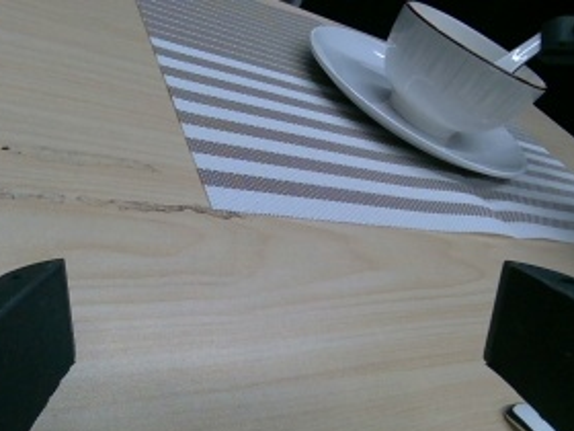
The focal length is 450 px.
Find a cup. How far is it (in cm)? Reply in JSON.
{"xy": [456, 97], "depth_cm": 29.7}
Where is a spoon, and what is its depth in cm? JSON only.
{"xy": [525, 52], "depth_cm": 32.9}
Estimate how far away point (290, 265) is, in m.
0.179
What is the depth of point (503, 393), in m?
0.178
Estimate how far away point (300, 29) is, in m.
0.409
